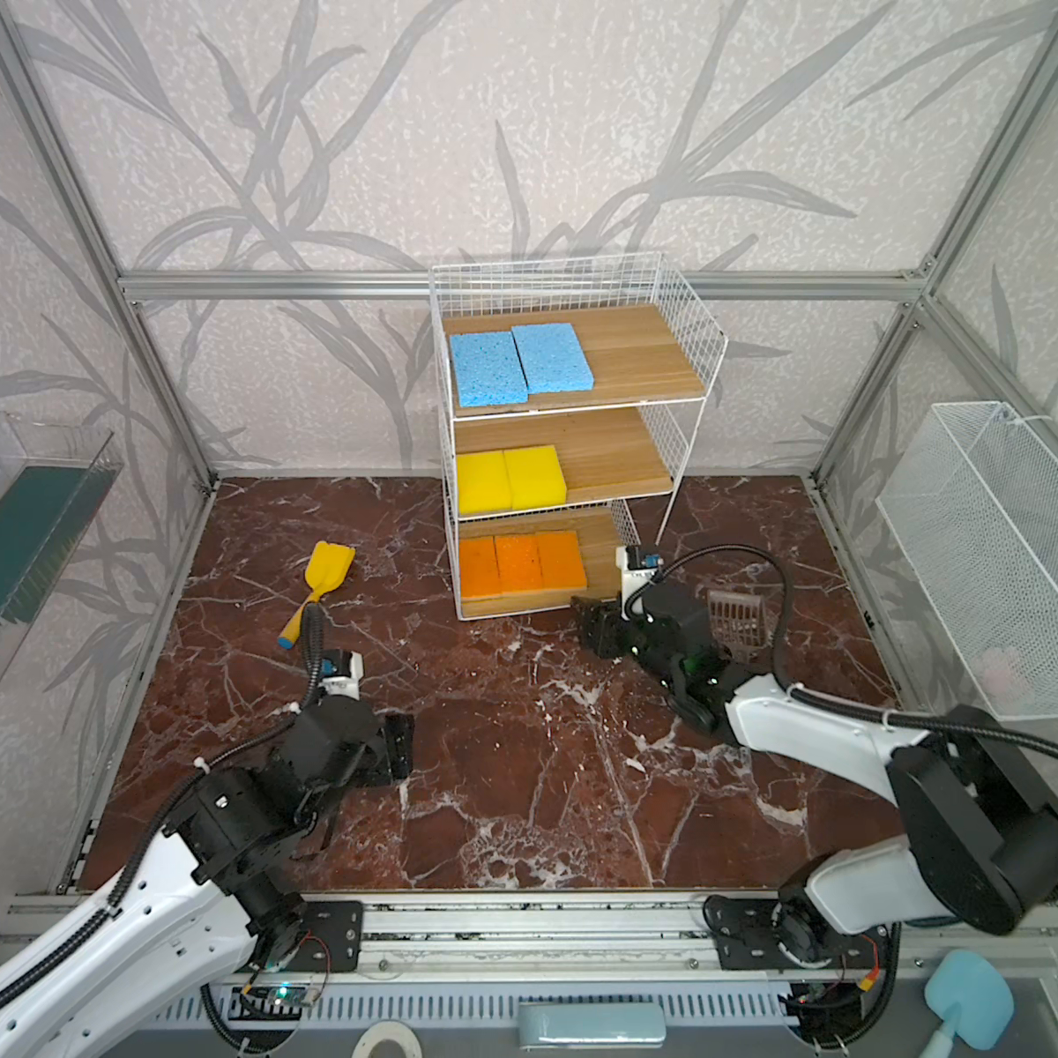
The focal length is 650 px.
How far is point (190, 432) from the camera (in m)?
1.181
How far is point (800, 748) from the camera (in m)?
0.578
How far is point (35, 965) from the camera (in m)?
0.442
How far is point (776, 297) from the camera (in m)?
1.001
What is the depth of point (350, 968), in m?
0.729
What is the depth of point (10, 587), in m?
0.615
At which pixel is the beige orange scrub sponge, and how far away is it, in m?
(488, 564), 1.068 m
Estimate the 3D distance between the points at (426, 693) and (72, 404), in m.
0.642
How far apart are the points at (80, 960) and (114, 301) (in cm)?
85.8
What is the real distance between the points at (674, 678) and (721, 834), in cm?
28.9
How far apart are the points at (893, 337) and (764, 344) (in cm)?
19.1
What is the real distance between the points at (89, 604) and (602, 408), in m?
0.769
